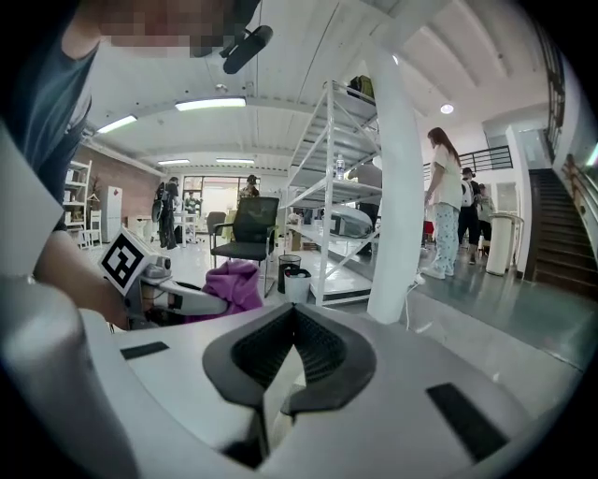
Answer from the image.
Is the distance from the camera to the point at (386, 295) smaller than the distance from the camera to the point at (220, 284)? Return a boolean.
false
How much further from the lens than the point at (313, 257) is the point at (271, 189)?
~2.78m
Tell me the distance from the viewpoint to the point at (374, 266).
~1.33m
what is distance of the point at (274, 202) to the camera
~1.58m
